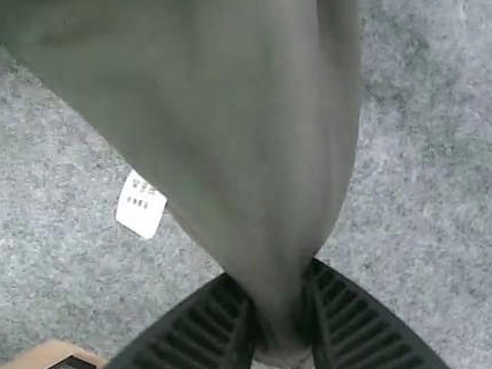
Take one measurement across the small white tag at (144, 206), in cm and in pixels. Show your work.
Actual size ≈ 2.0 cm
Endpoints: (120, 194), (161, 215)
Size in the image = √((161 − 120)² + (215 − 194)²) = 46 px
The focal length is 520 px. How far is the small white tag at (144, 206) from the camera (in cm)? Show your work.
Depth = focal length × actual size / size in the image = 520 × 2.0 / 46 = 22.6 cm
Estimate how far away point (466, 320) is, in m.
0.269
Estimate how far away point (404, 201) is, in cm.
24.8
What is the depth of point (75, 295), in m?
0.244
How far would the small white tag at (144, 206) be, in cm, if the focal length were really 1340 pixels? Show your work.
Depth = focal length × actual size / size in the image = 1340 × 2.0 / 46 = 58.3 cm
